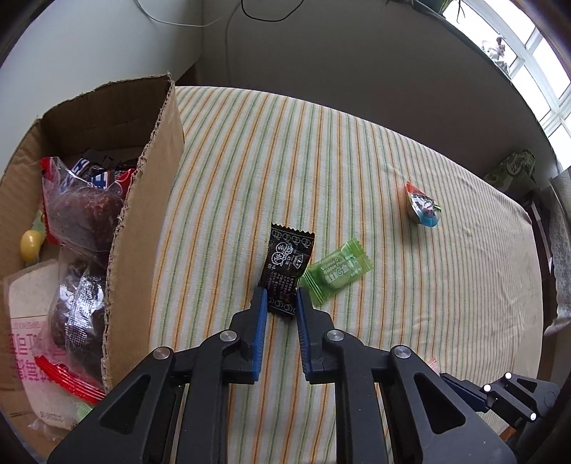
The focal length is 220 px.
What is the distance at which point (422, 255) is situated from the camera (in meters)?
0.15

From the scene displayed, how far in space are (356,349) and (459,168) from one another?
289 mm

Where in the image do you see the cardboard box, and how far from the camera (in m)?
[142, 199], 0.083 m

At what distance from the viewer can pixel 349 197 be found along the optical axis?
160mm

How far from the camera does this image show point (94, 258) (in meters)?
0.07

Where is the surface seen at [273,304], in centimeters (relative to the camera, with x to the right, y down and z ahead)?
(-0.4, 3.8, 11.9)

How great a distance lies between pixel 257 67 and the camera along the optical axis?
17.81 inches

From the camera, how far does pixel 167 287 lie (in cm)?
11.7

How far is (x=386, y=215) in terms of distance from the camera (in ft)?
0.53

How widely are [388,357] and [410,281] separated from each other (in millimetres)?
97

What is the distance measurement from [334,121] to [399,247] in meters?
0.13

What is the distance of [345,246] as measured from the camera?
0.14m

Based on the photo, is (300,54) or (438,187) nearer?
(438,187)

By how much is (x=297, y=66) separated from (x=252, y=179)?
1.623 ft

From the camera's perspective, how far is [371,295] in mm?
136

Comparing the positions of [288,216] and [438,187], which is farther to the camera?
[438,187]

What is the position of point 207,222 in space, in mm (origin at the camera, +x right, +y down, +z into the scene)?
(-48, -9, 136)

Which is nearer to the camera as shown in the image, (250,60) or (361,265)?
(361,265)

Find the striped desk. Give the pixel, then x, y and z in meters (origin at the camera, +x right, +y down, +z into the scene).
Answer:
(410, 285), at (0.098, 0.037, 0.143)
